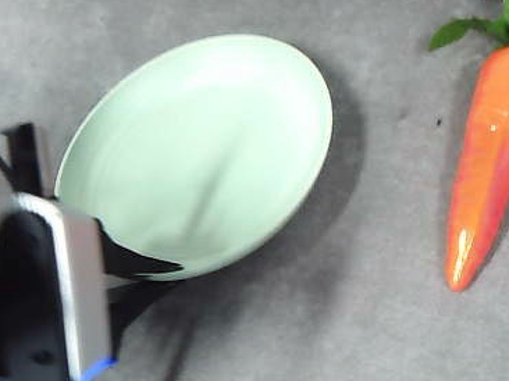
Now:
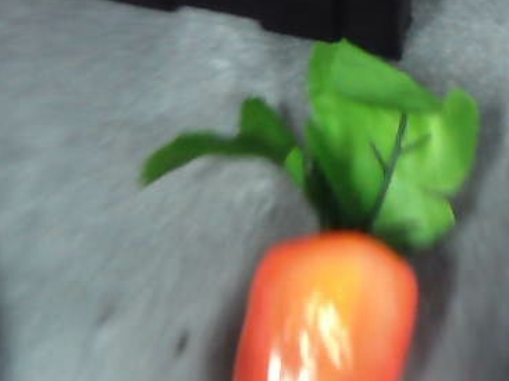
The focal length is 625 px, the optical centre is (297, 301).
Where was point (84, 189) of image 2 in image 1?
[393, 67]
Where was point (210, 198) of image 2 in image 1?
[453, 64]
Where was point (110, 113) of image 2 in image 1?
[406, 36]
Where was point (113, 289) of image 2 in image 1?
[407, 104]
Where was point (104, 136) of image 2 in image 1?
[403, 46]
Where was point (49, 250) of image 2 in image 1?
[377, 92]
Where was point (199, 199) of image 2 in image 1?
[447, 65]
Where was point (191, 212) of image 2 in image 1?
[443, 70]
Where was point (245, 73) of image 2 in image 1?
[469, 14]
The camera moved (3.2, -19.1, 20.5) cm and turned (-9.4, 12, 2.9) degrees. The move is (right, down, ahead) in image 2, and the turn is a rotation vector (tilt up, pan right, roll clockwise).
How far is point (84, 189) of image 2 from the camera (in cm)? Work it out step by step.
In image 1: (393, 67)
Lens distortion: small
Without the rotation = (393, 67) rotated by (9.4, -12, -2.9) degrees = (248, -58)
Disparity in y = -58 - 189 = -247 px
Pixels from centre = -58 - 301 = -359 px
Depth = (focal length * move down - pixels from centre * move ahead) / disparity = (625 * (-19.1) - (-359) * 20.5) / (-247) = (-11937.5 - (-7359.5)) / (-247) = -4578 / (-247) = 18.5 cm
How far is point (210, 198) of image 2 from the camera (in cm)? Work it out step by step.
In image 1: (453, 64)
Lens distortion: small
Without the rotation = (453, 64) rotated by (9.4, -12, -2.9) degrees = (310, -58)
Disparity in y = -58 - 198 = -256 px
Pixels from centre = -58 - 301 = -359 px
Depth = (focal length * move down - pixels from centre * move ahead) / disparity = (625 * (-19.1) - (-359) * 20.5) / (-256) = (-11937.5 - (-7359.5)) / (-256) = -4578 / (-256) = 17.9 cm
